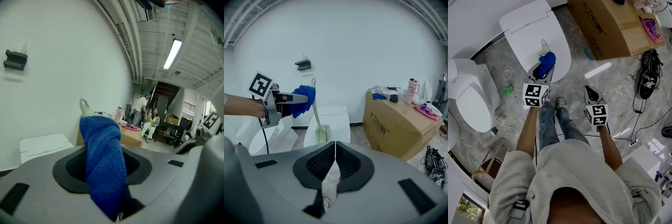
The distance from the camera to pixel 66,117 exceeds that to pixel 49,79 by 0.8 ft.
The distance from the camera to pixel 153,68 exceeds that to pixel 112,70 by 3.2 ft.
The distance from the camera to pixel 124,87 exceeds that to pixel 47,141 by 6.2 ft.
